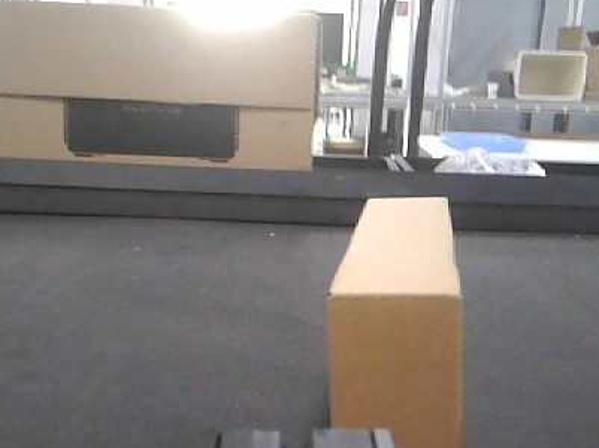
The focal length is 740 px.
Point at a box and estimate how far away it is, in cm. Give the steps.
Pixel: (396, 288)
Endpoints: (331, 373), (462, 372)
Span in the image = sqrt((462 - 331)^2 + (373 - 372)^2) = 131 px
Actual span ≈ 5.3 cm
Distance from the camera = focal length * actual span / span in the image = 740 * 5.3 / 131 = 29.9 cm
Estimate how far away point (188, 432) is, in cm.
49.2
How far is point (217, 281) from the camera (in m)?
0.81
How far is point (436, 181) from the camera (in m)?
1.06
